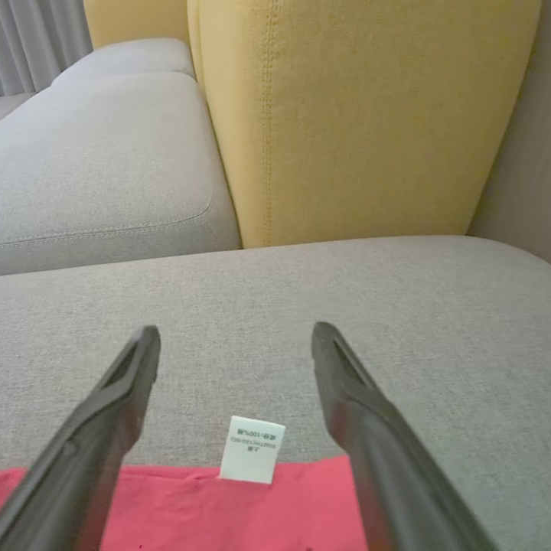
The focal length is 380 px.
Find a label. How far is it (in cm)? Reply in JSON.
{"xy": [252, 449], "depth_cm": 17.7}
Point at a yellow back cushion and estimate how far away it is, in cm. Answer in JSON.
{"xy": [352, 114], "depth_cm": 38.3}
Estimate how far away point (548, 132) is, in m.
0.389
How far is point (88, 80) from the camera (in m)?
1.215
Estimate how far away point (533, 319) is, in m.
0.275
